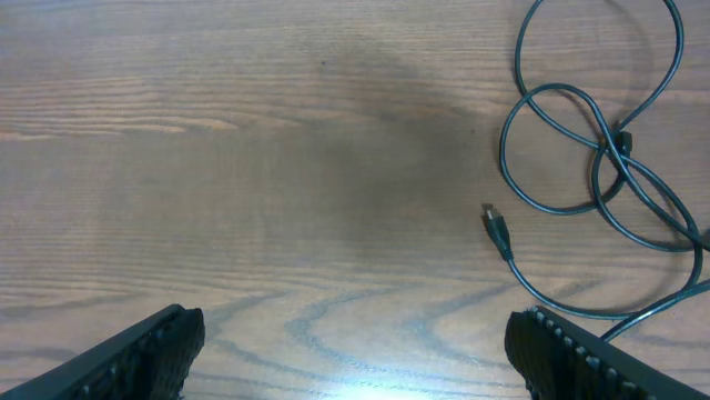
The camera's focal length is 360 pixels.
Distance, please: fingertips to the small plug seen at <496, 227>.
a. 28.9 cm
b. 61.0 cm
a
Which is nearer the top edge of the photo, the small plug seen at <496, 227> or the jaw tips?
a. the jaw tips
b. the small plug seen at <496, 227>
b
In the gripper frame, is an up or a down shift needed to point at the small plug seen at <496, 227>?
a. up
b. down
b
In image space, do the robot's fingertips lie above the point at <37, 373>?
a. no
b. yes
b
